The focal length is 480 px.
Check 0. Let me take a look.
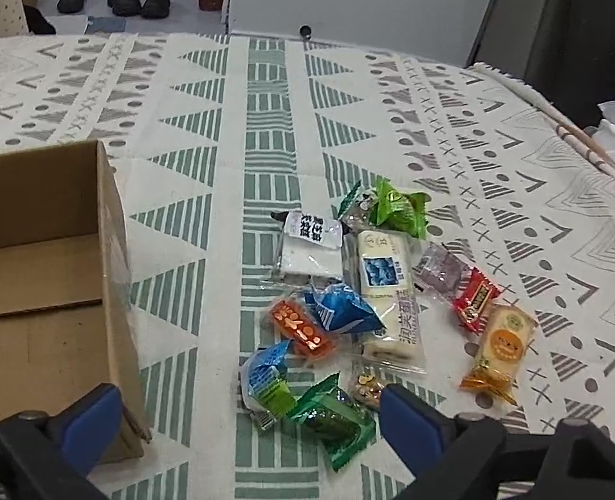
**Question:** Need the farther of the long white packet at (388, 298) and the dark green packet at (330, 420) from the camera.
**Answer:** Looking at the long white packet at (388, 298) and the dark green packet at (330, 420), the one further back is the long white packet.

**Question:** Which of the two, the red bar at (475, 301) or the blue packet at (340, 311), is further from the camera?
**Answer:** Of the pair the red bar at (475, 301) and the blue packet at (340, 311), the one farther out is the red bar.

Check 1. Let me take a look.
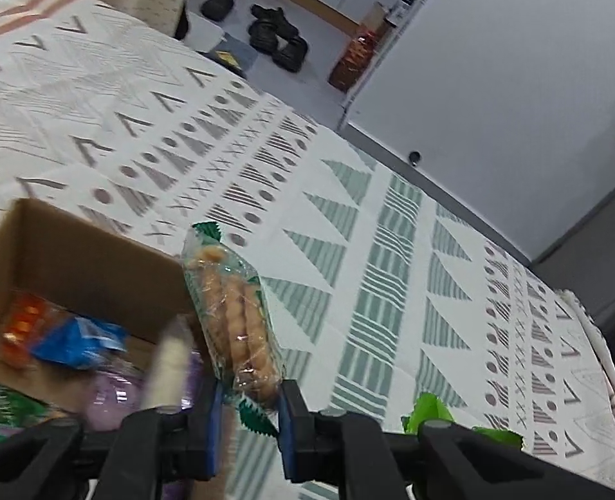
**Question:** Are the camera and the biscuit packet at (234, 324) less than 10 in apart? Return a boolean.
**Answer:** True

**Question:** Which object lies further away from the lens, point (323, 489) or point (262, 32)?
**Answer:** Out of point (323, 489) and point (262, 32), the one further from the camera is point (262, 32).

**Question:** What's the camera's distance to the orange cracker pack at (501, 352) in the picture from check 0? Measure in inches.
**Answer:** In camera coordinates, the orange cracker pack at (501, 352) in the picture from check 0 has a depth of 13.2 in.

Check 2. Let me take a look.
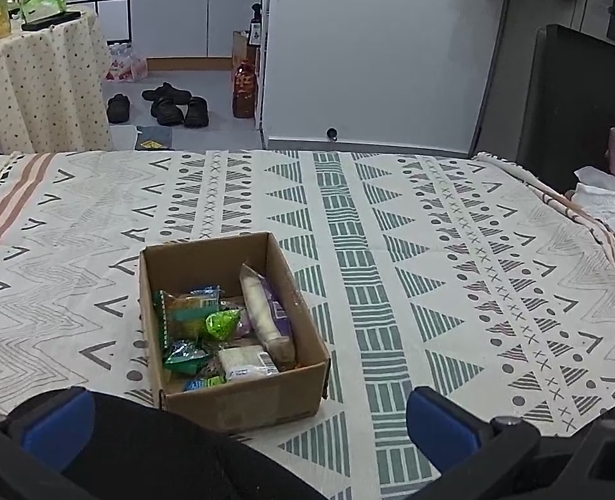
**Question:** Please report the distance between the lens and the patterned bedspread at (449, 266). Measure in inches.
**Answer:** Along the camera's viewing axis, the patterned bedspread at (449, 266) is 27.7 in out.

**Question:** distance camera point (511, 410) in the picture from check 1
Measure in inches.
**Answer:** The camera depth at point (511, 410) in the picture from check 1 is 19.3 in.

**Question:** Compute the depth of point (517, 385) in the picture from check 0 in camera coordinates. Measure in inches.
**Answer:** The camera depth at point (517, 385) in the picture from check 0 is 13.6 in.

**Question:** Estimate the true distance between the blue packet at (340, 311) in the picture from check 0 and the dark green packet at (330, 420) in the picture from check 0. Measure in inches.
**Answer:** The distance of the blue packet at (340, 311) in the picture from check 0 from the dark green packet at (330, 420) in the picture from check 0 is about 2.9 in.

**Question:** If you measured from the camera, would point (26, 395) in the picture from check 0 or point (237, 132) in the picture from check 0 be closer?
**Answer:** From the camera's viewpoint, the closer of point (26, 395) in the picture from check 0 and point (237, 132) in the picture from check 0 is point (26, 395) in the picture from check 0.

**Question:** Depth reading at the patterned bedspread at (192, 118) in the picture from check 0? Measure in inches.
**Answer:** The patterned bedspread at (192, 118) in the picture from check 0 has a depth from the camera of 20.1 in.

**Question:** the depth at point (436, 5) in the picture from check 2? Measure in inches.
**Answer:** The z-distance from the camera to point (436, 5) in the picture from check 2 is 64.6 in.

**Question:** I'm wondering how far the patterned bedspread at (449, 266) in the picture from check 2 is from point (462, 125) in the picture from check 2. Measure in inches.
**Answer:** The actual distance between point (462, 125) in the picture from check 2 and the patterned bedspread at (449, 266) in the picture from check 2 is close to 57.1 in.

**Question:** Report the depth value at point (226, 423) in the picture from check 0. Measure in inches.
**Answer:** Looking through the camera, point (226, 423) in the picture from check 0 is about 11.3 in away.

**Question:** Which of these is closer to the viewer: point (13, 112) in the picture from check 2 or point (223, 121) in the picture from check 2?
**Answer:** Looking at point (13, 112) in the picture from check 2 and point (223, 121) in the picture from check 2, the camera sits closer to point (13, 112) in the picture from check 2.

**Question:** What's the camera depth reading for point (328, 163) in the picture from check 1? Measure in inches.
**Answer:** The camera's distance to point (328, 163) in the picture from check 1 comes out to 24.0 in.

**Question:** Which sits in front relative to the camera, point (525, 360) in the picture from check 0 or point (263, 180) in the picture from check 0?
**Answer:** For point (525, 360) in the picture from check 0 versus point (263, 180) in the picture from check 0, closer to the camera is point (525, 360) in the picture from check 0.

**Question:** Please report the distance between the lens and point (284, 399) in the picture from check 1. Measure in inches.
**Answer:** The estimated depth of point (284, 399) in the picture from check 1 from the camera is 4.8 in.

